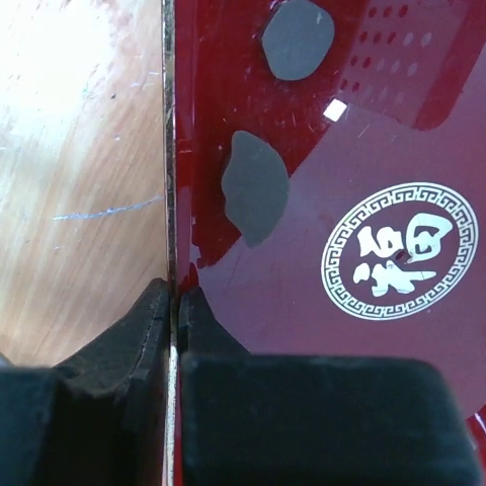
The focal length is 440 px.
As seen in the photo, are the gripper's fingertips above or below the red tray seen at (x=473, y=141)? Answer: Below
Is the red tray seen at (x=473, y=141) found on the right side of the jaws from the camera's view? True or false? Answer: True
